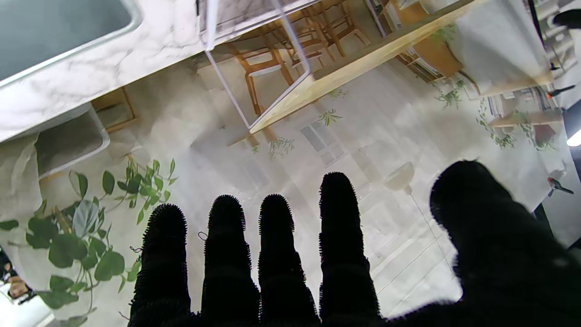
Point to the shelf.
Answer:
[345,68]

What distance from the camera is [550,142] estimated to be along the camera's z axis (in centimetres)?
122.9

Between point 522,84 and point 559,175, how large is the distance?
0.514 meters

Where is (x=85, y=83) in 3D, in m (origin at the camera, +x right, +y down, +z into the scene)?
(-0.300, -0.123, 0.370)

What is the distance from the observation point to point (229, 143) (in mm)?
759

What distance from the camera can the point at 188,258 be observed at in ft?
2.167

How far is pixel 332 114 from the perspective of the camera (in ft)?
2.789

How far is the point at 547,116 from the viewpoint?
1.241m

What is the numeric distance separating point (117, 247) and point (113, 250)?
0.037ft

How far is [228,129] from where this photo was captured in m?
0.770

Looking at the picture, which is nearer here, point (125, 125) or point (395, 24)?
point (125, 125)

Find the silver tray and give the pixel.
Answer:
(59, 27)

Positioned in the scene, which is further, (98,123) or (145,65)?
(98,123)

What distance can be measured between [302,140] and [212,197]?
0.327 meters

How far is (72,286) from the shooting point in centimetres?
55.7

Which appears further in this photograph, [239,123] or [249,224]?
[239,123]

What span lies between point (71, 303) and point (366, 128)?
0.930m

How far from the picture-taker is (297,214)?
731 mm

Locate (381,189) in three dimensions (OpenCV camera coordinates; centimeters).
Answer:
(31.5, 7.7, 81.1)
